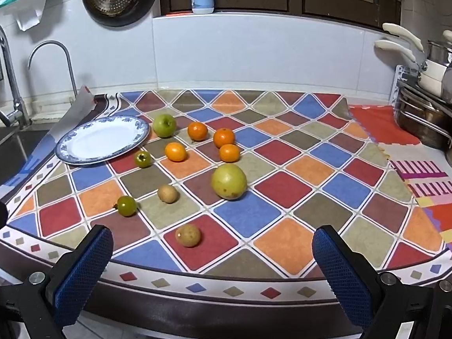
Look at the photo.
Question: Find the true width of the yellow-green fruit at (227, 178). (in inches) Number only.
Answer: 1.9

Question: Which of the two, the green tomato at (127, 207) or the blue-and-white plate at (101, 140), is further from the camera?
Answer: blue-and-white plate

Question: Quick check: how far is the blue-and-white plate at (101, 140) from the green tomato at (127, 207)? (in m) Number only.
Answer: 0.258

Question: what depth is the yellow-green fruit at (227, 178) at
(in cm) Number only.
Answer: 32.1

